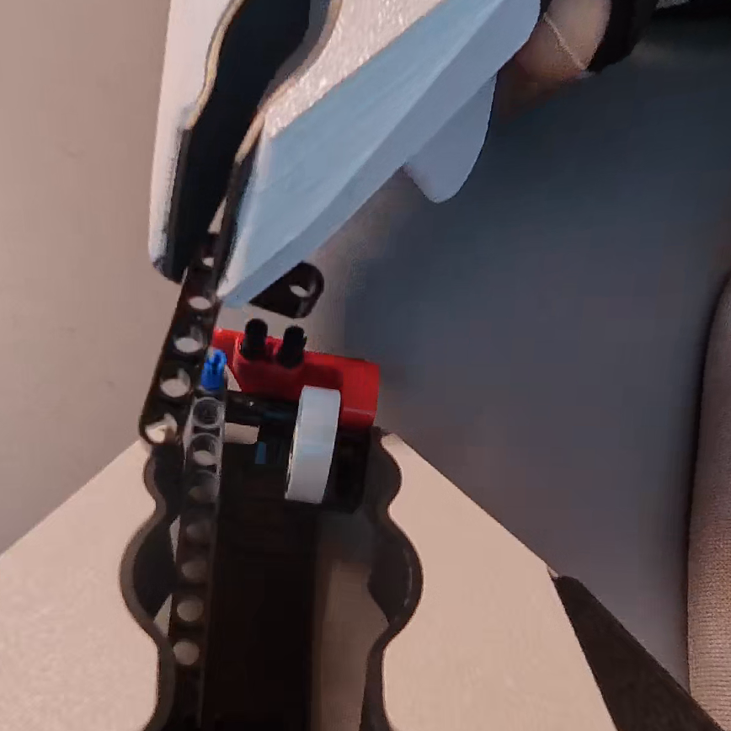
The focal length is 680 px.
Query: Need to know if point (133, 589) is further from the camera than point (728, 178). Answer in JSON.
Result: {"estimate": false}
Query: Need to know if point (457, 9) is further from the camera than point (507, 237). Answer in JSON.
Result: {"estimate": false}
Query: Need to know if point (493, 159) is further from the camera than point (251, 93). Answer in JSON.
Result: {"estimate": true}
Query: What distance is point (294, 529) from the camera at? Give it in inches. Answer in JSON.
Result: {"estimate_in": 5.8}
Query: Please give distance of point (251, 93) from point (507, 237). Give it in inches. Answer in JSON.
Result: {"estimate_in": 4.2}
Query: What is the distance between point (294, 529) and point (457, 9), measured point to point? Give it in inches. Answer in JSON.
Result: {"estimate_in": 3.8}
